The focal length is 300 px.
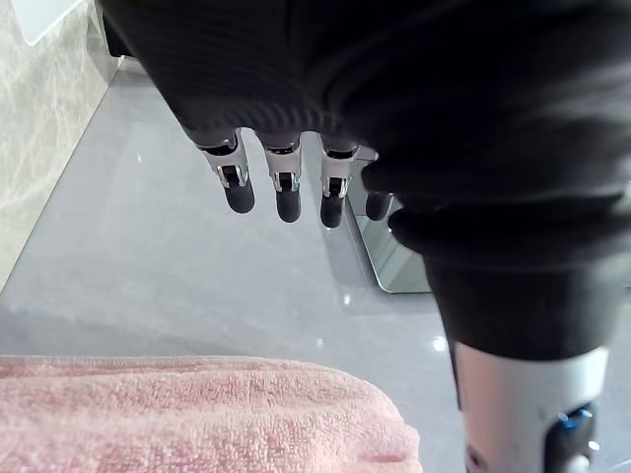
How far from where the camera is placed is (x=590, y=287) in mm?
49

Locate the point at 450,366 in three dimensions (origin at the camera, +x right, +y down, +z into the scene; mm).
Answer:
(104, 97, 244)

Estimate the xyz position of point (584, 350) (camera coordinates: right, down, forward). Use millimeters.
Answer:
(47, 18, 53)

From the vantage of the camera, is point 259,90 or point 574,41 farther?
point 259,90

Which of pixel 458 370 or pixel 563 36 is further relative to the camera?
pixel 458 370

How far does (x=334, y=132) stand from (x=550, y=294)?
6.0cm

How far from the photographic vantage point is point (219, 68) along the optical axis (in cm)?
6.7

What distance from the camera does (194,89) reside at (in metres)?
0.075

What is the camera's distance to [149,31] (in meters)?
0.060

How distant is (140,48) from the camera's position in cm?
6.6

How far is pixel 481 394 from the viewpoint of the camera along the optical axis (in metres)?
0.063

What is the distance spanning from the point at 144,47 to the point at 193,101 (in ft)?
0.051

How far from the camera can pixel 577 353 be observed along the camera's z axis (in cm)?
5.3

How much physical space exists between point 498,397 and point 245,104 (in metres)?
0.089

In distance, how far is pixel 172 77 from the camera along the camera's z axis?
72 mm

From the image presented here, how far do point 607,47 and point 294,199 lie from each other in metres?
0.153

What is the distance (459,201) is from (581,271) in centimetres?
2.2

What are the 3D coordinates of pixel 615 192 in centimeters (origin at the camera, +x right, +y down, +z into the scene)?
(4.4, -0.8, 4.4)

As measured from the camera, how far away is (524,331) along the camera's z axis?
5.4 centimetres

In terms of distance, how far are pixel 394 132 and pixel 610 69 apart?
2.9 centimetres

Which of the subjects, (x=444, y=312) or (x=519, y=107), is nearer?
(x=519, y=107)
